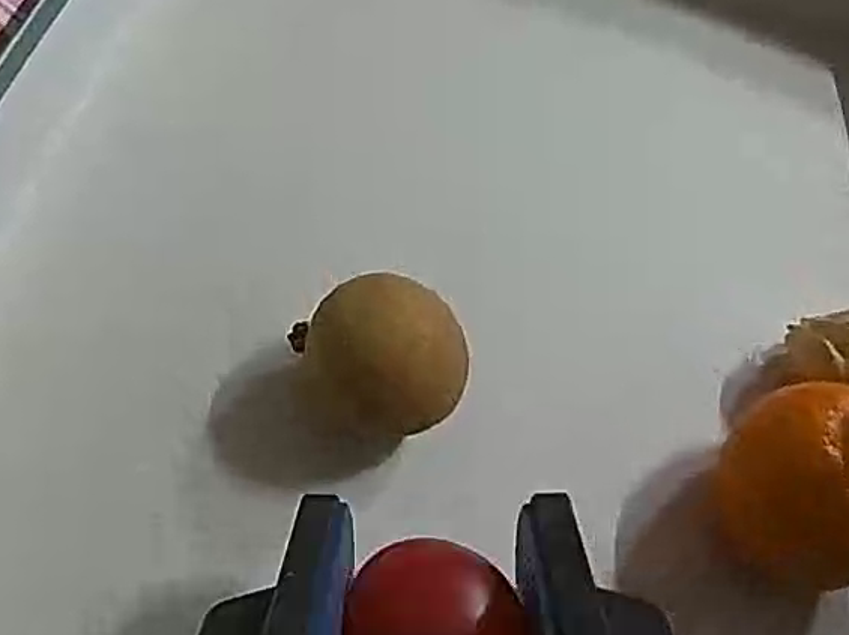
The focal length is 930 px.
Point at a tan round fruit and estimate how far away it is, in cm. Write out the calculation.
Pixel: (380, 343)
Edge pixels: (328, 293), (451, 410)
Size in the image = √((451 − 328)² + (410 − 293)²) = 170 px
Actual size ≈ 2.6 cm
Depth = focal length × actual size ÷ size in the image = 930 × 2.6 ÷ 170 = 14.2 cm
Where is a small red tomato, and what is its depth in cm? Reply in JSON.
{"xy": [432, 614], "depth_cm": 10.4}
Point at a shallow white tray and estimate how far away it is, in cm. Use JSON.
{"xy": [648, 119], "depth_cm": 21.0}
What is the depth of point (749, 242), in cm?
19.5
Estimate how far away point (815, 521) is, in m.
0.134
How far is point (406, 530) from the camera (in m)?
0.146
